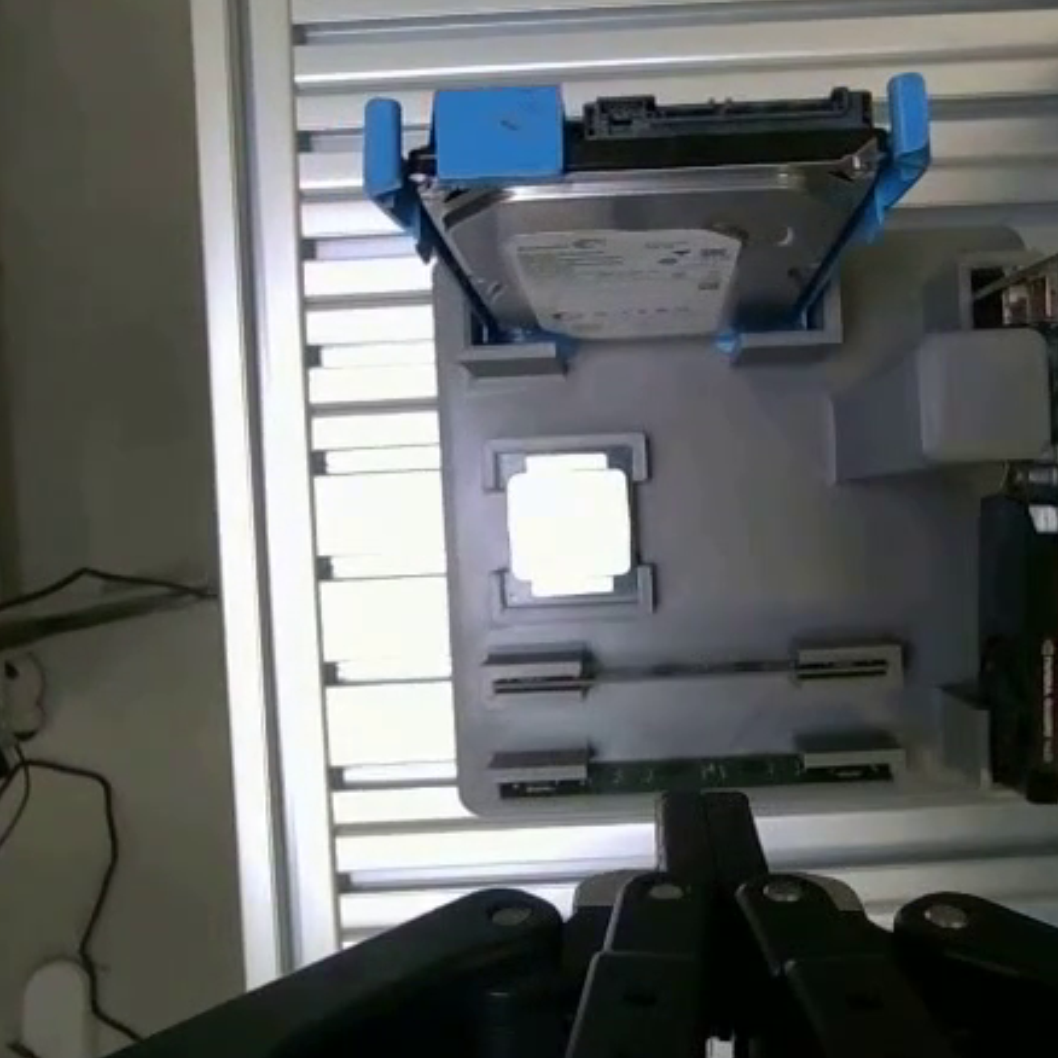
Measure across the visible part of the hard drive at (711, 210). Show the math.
True span ≈ 11.2 cm
Opposite edges: (400, 220), (895, 205)
Apparent span = √((895 − 400)² + (220 − 205)²) = 495 px
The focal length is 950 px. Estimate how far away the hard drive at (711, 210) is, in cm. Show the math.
Depth = focal length × true span ÷ apparent span = 950 × 11.2 ÷ 495 = 21.5 cm
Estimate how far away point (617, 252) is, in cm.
24.1
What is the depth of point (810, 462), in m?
0.345
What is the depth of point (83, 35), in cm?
120.7
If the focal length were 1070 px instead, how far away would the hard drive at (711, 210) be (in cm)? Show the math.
Depth = focal length × true span ÷ apparent span = 1070 × 11.2 ÷ 495 = 24.2 cm
